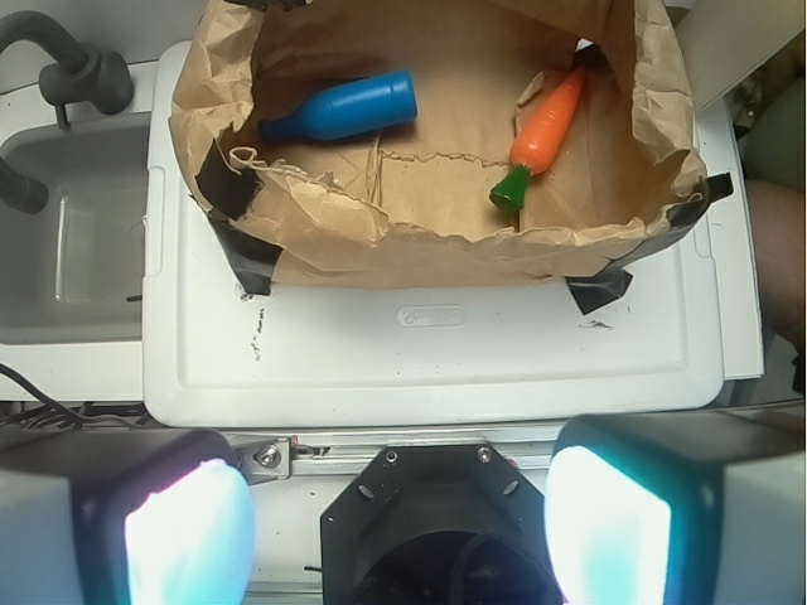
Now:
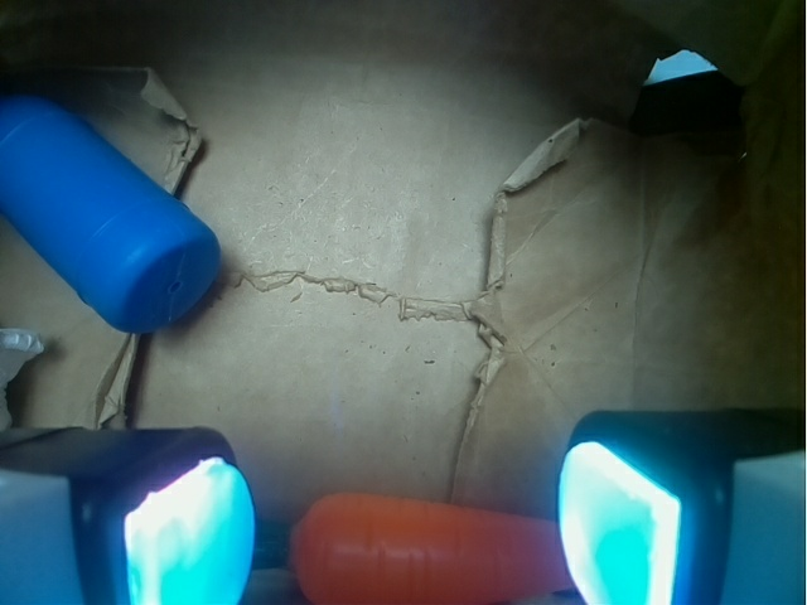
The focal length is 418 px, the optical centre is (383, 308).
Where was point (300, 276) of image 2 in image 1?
[438, 154]
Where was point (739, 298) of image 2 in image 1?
[628, 132]
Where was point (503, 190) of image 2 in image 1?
[517, 105]
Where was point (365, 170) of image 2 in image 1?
[458, 107]
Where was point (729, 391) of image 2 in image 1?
[630, 170]
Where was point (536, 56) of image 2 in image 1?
[525, 48]
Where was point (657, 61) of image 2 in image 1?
[578, 41]
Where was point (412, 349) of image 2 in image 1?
[490, 179]
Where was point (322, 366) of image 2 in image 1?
[452, 189]
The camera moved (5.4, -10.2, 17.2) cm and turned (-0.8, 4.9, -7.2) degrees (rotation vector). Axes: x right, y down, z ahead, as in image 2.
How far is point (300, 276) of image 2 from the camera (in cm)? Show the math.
In image 1: (438, 154)
Lens distortion: small
Without the rotation = (438, 154) rotated by (0.8, -4.9, 7.2) degrees = (421, 155)
Shift in x = 421 - 300 = 121 px
Pixels from centre = 421 - 383 = 38 px
Depth = (focal length × move right - pixels from centre × move ahead) / shift = (418 × 5.4 - 38 × 17.2) / 121 = (2257.2 - 653.6) / 121 = 1603.6 / 121 = 13.3 cm
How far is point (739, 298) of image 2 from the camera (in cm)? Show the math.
In image 1: (628, 132)
Lens distortion: too large to triangulate
Depth ≈ 11.5 cm
